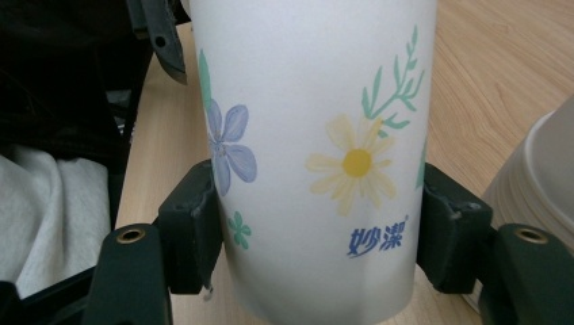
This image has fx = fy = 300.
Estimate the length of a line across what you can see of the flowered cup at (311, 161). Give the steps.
Actual span ≈ 5.0 cm
Endpoints: (213, 161), (423, 161)
Apparent span = 423 - 213 = 210 px
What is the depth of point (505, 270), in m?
0.057
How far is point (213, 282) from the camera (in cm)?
19.8
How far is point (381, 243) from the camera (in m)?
0.068
